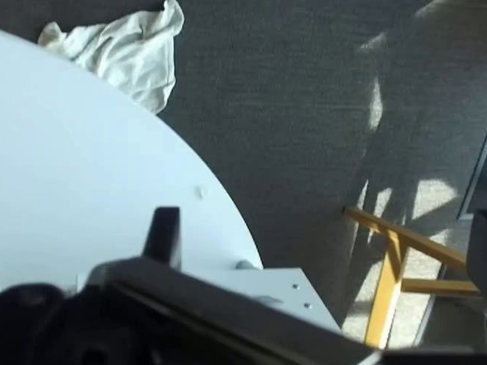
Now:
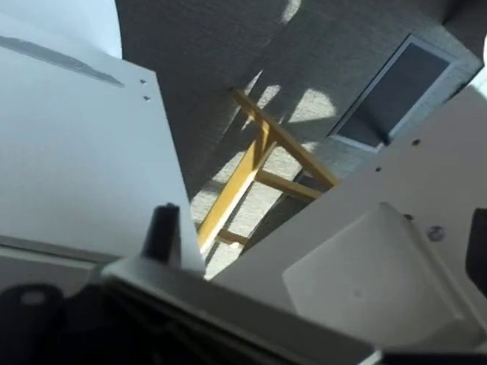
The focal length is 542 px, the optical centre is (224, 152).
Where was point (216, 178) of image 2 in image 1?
[359, 298]
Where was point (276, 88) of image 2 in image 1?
[387, 191]
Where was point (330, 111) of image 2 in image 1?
[451, 194]
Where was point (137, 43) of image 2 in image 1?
[241, 199]
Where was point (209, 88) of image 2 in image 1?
[322, 215]
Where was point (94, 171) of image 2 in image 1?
out of view
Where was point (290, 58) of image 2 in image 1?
[390, 159]
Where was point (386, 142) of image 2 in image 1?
out of view
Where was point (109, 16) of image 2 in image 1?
[238, 228]
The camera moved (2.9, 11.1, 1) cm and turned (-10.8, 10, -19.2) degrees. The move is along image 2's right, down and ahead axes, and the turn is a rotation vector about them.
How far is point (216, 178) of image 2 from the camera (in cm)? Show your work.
Match in image 1: (359, 298)
Lens distortion: small
Corrected for the turn = (359, 298) rotated by (10.8, -10, 19.2) degrees = (225, 211)
Parallax in y = 211 - 178 = 33 px
Pixels from centre = 211 - 152 = 59 px
Depth = (focal length * move down - pixels from centre * move ahead) / parallax = (542 * 11.1 - 59 * 1) / 33 = (6016.2 - 59) / 33 = 5957.2 / 33 = 180.5 cm
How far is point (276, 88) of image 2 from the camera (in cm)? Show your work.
Match in image 1: (387, 191)
Lens distortion: small
Corrected for the turn = (387, 191) rotated by (10.8, -10, 19.2) degrees = (285, 125)
Parallax in y = 125 - 88 = 37 px
Pixels from centre = 125 - 152 = -27 px
Depth = (focal length * move down - pixels from centre * move ahead) / parallax = (542 * 11.1 - (-27) * 1) / 37 = (6016.2 - (-27)) / 37 = 6043.2 / 37 = 163.3 cm
